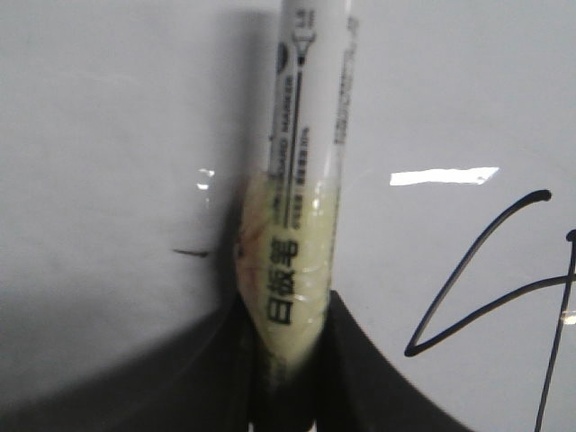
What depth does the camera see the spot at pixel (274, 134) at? The spot at pixel (274, 134) sits about 3.8 in away.
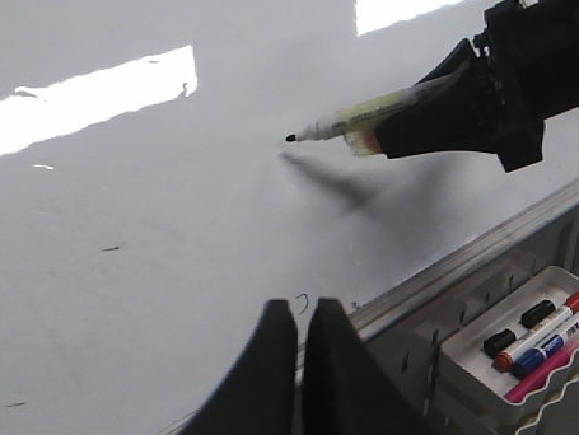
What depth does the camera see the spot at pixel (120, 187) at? The spot at pixel (120, 187) sits about 14.5 in away.
